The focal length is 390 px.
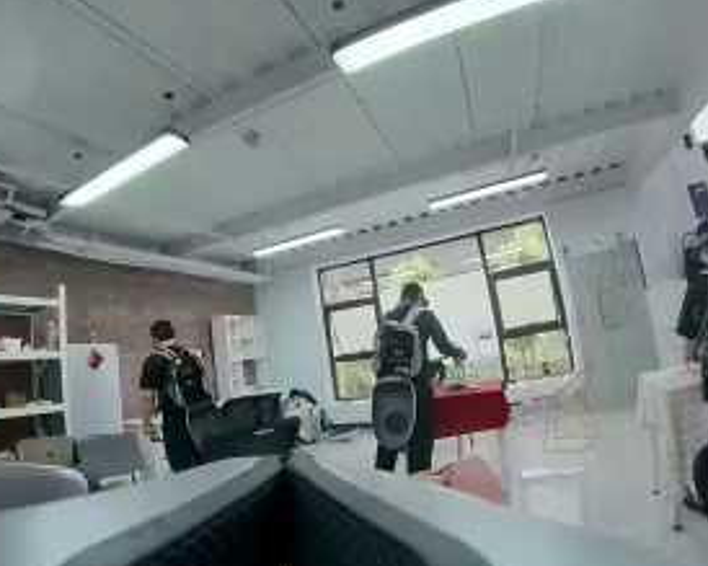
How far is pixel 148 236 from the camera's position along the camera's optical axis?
446.4cm

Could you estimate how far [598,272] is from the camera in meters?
4.524

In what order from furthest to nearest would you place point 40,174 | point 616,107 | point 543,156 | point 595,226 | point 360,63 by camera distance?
point 595,226 → point 543,156 → point 616,107 → point 40,174 → point 360,63

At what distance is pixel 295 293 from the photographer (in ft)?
19.161

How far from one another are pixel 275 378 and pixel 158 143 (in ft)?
14.686

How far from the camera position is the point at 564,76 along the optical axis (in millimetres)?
2613

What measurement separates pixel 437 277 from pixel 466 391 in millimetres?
2817

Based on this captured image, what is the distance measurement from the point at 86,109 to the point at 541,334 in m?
5.655

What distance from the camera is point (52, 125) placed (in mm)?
2053

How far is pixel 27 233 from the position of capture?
276.1 centimetres

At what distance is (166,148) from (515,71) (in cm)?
242.4

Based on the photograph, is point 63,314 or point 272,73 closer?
point 272,73

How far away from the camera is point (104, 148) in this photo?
247.5 cm

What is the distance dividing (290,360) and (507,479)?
3.668 metres

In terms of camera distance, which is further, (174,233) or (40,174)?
(174,233)

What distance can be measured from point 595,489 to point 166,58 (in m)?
3.923

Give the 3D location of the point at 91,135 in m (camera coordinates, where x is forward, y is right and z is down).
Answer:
(2.282, -1.847, -1.057)

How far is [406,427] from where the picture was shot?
8.057 ft

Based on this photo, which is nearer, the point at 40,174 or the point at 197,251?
the point at 40,174

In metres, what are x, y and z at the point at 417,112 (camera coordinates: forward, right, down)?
(2.909, 0.518, -1.327)

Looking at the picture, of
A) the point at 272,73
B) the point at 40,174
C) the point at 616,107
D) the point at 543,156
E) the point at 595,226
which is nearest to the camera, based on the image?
the point at 272,73

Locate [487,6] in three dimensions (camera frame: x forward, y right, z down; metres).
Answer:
(1.453, 0.609, -1.180)

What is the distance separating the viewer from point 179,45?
69.28 inches
